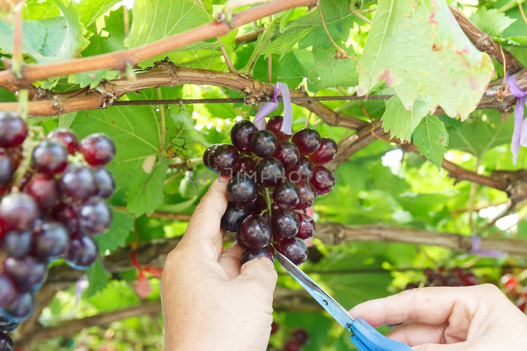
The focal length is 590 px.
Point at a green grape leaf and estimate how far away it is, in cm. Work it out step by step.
Location: (134, 149)
Opposite edges: (120, 106), (153, 210)
Size in the image = sqrt((153 - 120)^2 + (210 - 106)^2) = 109 px
Real size ≈ 10.3 cm
Depth = focal length * real size / size in the image = 590 * 10.3 / 109 = 55.8 cm
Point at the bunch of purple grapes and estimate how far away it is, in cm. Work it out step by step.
Location: (274, 180)
Opposite edges: (272, 259), (273, 116)
Size in the image = sqrt((273 - 272)^2 + (259 - 116)^2) = 143 px
Real size ≈ 10.9 cm
Depth = focal length * real size / size in the image = 590 * 10.9 / 143 = 45.0 cm
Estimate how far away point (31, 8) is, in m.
0.490
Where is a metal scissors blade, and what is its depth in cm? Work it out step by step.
Location: (317, 292)
Opposite edges: (276, 252), (351, 325)
Size in the image = sqrt((351 - 276)^2 + (325 - 252)^2) = 105 px
Real size ≈ 7.9 cm
Depth = focal length * real size / size in the image = 590 * 7.9 / 105 = 44.4 cm
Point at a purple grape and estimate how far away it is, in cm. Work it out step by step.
Location: (51, 240)
Opposite edges: (43, 258), (58, 222)
Size in the image = sqrt((58 - 43)^2 + (258 - 222)^2) = 39 px
Real size ≈ 2.0 cm
Depth = focal length * real size / size in the image = 590 * 2.0 / 39 = 30.3 cm
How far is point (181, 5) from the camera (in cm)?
41.2
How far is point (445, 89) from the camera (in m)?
0.392
